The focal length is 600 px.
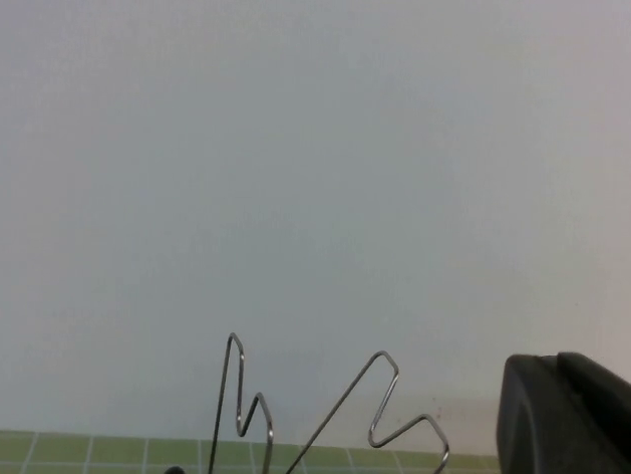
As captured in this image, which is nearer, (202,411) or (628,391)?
(628,391)

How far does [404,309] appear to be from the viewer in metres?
0.615

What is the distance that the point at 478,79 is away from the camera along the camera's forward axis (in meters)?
0.552

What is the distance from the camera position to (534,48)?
1.809ft

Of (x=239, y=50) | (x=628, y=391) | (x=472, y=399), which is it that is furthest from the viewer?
(x=472, y=399)

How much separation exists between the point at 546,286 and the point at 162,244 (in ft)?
1.274

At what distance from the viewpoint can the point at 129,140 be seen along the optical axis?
0.520 m

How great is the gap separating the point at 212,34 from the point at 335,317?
28.7 centimetres

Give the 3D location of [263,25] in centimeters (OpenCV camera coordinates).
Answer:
(-4.3, -17.6, 50.8)

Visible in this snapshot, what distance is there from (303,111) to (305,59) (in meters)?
0.044

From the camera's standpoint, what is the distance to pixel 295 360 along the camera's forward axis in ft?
2.006

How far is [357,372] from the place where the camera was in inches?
24.62

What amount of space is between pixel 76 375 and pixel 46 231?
144 millimetres

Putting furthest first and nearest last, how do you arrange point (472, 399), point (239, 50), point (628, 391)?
point (472, 399), point (239, 50), point (628, 391)

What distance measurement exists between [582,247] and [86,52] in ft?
1.635

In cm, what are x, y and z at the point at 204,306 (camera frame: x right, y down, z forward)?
(-10.6, 6.7, 57.8)

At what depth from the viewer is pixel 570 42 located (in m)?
0.555

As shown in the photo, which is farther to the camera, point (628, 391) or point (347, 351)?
point (347, 351)

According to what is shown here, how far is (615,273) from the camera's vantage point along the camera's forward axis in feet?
2.081

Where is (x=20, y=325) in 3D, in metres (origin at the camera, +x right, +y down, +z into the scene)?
(-0.269, 0.081, 0.555)

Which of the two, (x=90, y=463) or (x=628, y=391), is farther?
(x=90, y=463)

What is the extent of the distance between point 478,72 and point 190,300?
337mm

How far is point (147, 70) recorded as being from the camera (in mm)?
506
